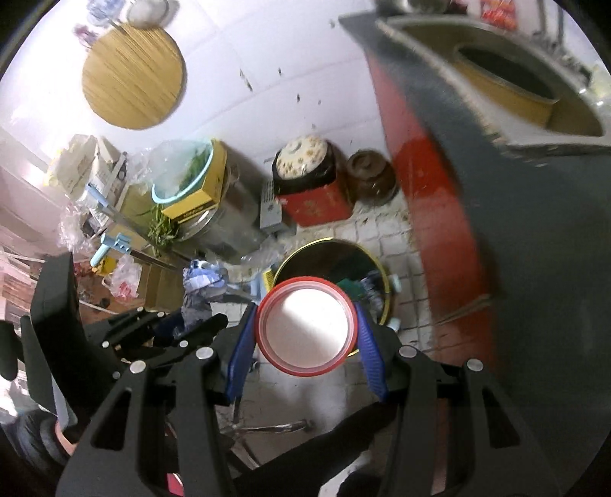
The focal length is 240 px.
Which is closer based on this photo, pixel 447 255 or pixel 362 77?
pixel 447 255

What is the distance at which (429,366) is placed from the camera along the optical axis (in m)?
0.068

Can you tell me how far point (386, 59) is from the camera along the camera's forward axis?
24.9cm

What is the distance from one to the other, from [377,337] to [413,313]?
0.805 m

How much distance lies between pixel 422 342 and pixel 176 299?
1216mm

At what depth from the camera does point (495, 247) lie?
126 millimetres

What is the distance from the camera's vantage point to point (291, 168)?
829 mm

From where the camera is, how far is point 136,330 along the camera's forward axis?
149 millimetres

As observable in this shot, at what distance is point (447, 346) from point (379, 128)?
33.47 inches

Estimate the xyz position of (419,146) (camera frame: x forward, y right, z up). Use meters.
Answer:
(0.391, 0.221, 0.203)

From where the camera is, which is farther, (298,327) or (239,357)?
(298,327)

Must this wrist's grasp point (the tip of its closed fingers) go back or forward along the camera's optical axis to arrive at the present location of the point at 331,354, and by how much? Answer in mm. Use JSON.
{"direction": "back", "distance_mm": 20}

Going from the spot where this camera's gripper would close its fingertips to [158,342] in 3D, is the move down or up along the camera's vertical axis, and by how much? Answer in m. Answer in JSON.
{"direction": "down", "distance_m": 0.043}

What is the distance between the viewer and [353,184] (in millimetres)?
910

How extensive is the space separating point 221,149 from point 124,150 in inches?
21.53

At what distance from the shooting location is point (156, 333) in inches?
6.35

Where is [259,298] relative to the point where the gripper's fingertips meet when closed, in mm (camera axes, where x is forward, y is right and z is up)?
(825, -203, -165)

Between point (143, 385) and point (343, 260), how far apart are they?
1.635 feet

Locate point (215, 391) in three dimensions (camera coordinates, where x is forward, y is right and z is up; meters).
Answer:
(0.064, -0.031, -0.047)

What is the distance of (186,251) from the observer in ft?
3.398

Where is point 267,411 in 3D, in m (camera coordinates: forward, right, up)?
(0.840, -0.174, -0.702)

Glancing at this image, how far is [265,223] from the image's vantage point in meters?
1.022

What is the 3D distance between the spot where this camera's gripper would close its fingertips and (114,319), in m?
0.181

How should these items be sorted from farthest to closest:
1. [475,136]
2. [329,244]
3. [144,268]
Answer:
[144,268] > [329,244] > [475,136]

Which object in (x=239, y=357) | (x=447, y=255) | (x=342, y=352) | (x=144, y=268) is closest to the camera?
(x=239, y=357)

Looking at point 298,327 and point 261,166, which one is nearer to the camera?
point 298,327

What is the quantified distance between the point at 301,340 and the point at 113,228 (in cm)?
113.3
